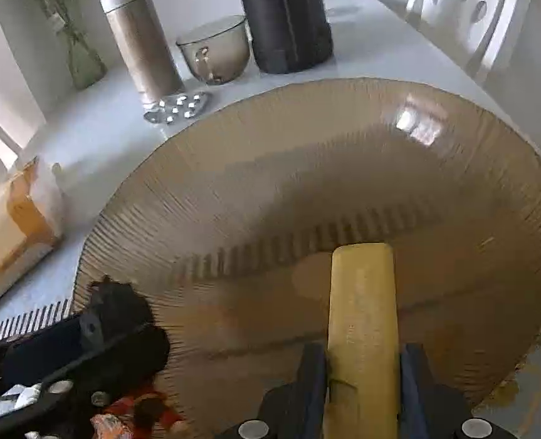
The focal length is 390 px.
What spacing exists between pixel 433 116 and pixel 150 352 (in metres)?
0.212

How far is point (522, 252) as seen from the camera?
0.503 ft

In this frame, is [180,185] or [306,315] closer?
[306,315]

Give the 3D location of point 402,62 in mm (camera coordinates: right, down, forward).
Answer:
(158, -204, 445)

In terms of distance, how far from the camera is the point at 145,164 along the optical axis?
263mm

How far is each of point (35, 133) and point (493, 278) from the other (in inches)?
33.89

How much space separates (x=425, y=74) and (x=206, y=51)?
10.95 inches

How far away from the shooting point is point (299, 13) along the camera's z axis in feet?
1.363

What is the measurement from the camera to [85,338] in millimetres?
140

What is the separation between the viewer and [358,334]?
0.114 m

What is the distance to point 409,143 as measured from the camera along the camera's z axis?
0.246 meters

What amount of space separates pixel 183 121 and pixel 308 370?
0.423m

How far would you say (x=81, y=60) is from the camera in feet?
2.634

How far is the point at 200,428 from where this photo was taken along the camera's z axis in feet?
0.486

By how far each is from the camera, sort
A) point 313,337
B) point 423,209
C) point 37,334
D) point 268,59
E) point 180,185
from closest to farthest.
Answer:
point 37,334
point 313,337
point 423,209
point 180,185
point 268,59

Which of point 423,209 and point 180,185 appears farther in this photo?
point 180,185

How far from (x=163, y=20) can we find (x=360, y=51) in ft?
1.775

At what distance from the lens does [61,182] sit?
474 millimetres

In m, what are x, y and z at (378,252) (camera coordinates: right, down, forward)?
(0.039, 0.012, 0.136)

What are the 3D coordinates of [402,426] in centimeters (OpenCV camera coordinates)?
(3.5, 5.9, 9.3)

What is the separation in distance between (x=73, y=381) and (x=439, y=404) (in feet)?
0.337

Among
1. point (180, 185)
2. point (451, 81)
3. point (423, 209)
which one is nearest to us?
point (423, 209)
